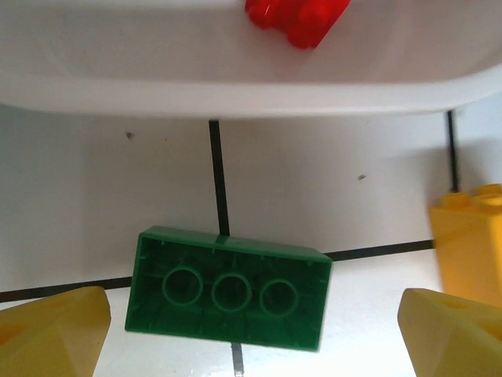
If objects were handed over in order from the top of the image to the bottom, which of the yellow lego at (471, 236) or the red lego at (299, 16) would be handed over first?
Answer:
the red lego
If a detector's box slid from the yellow lego at (471, 236) onto the green lego at (227, 290) by mistake, did it slide left or right?
Answer:
left
Measuring sideways from the yellow lego at (471, 236), which edge of the frame, right or left, could a ruler reach in the shortest distance?
Answer:
right
